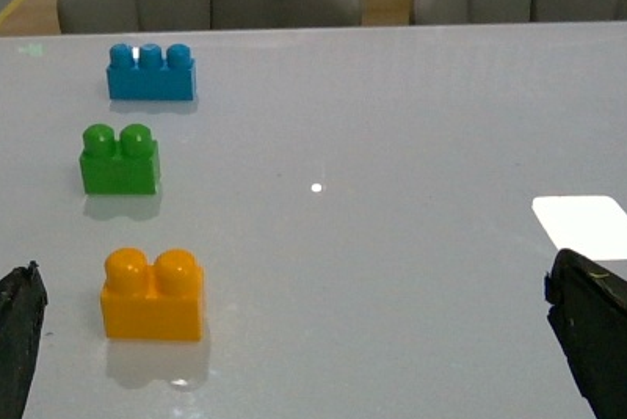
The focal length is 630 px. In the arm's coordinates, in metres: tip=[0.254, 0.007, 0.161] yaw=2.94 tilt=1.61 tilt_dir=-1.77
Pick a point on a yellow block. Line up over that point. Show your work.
Yellow block: pixel (152, 292)
Going straight down, the gripper lands: below the image
Gap right in the image ≈ -0.047 m
Gap up in the image ≈ 0.220 m
Image right, in the arm's axes = (cos(yaw), sin(yaw)) = (cos(2.94), sin(2.94)) = (-0.980, 0.200)
Image up, in the arm's axes = (-sin(yaw), cos(yaw)) = (-0.200, -0.980)
Move = gap right × image right + gap up × image up = -0.047 × (-0.980, 0.200) + 0.220 × (-0.200, -0.980) = (0.002, -0.225) m
Target = tip + move = (0.254, 0.007) + (0.002, -0.225) = (0.256, -0.218) m
Length of the move = √(0.002² + (-0.225)²) = 0.225 m
Lined up before moving (within 0.02 m)? 0.225 ≥ 0.02, so no
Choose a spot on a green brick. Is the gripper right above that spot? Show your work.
Green brick: pixel (119, 162)
Going straight down, the gripper lands: below the image
Gap right in the image ≈ -0.089 m
Gap up in the image ≈ 0.378 m
Image right, in the arm's axes = (cos(yaw), sin(yaw)) = (cos(2.94), sin(2.94)) = (-0.980, 0.200)
Image up, in the arm's axes = (-sin(yaw), cos(yaw)) = (-0.200, -0.980)
Move = gap right × image right + gap up × image up = -0.089 × (-0.980, 0.200) + 0.378 × (-0.200, -0.980) = (0.012, -0.388) m
Target = tip + move = (0.254, 0.007) + (0.012, -0.388) = (0.266, -0.381) m
Length of the move = √(0.012² + (-0.388)²) = 0.388 m
Lined up (within 0.02 m)? 0.388 ≥ 0.02, so no
